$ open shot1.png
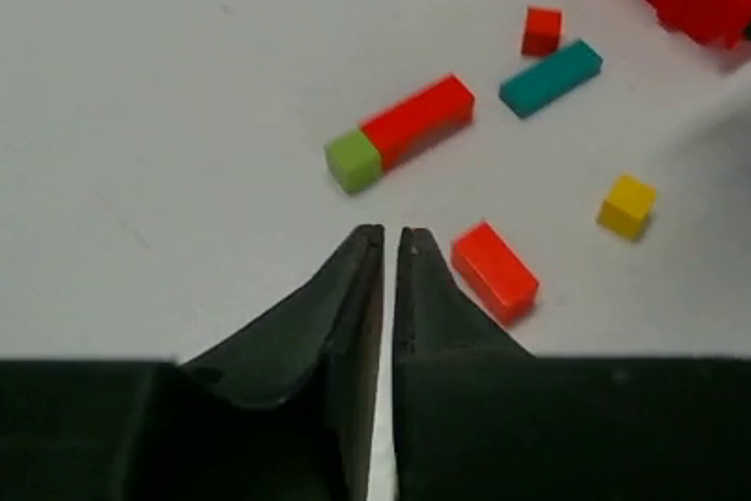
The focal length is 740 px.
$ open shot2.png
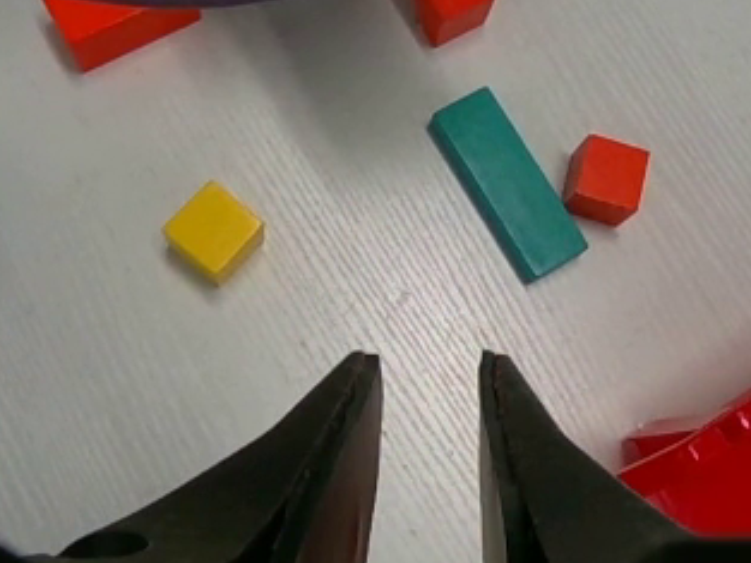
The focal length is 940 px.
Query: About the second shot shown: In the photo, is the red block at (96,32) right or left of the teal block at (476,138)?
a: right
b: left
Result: b
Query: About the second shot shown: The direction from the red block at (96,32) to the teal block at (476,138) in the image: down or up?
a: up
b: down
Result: b
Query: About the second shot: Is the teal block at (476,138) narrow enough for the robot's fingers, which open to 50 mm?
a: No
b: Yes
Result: b
